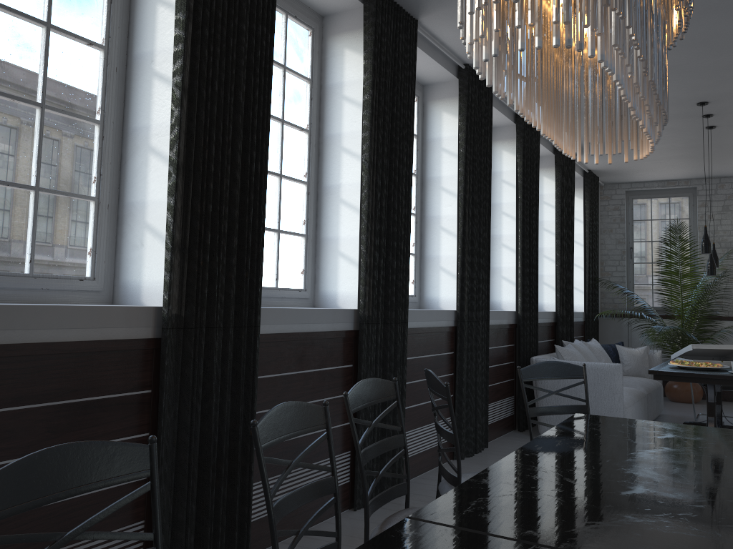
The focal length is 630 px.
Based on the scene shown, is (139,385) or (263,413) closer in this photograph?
(139,385)

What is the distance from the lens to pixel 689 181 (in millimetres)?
9841

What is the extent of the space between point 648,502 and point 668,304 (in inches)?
316

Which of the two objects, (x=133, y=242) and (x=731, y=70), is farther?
(x=731, y=70)

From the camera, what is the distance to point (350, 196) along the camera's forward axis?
4090 millimetres

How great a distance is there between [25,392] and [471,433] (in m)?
3.88

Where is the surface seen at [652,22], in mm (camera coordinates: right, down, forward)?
(649, -515, 1440)

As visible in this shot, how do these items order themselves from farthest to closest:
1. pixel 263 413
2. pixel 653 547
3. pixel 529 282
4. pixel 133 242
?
pixel 529 282 → pixel 263 413 → pixel 133 242 → pixel 653 547

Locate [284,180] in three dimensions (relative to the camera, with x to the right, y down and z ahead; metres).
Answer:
(-0.51, -0.43, 3.97)

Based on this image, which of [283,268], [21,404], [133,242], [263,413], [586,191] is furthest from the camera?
[586,191]

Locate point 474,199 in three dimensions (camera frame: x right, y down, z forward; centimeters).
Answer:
(94, -43, 547)

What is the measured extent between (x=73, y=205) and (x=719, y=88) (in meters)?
5.64

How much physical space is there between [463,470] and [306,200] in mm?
2404

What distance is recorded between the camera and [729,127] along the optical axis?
707 centimetres

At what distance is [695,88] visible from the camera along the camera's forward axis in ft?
19.2

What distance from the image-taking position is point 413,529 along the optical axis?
1548mm

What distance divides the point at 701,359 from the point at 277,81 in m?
5.71

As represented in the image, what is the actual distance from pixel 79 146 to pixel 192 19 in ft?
2.44

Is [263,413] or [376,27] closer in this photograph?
[263,413]

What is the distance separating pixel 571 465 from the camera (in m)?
2.22

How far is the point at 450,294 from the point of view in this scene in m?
5.34

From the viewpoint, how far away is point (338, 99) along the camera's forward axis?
13.8 ft

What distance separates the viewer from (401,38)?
4372mm
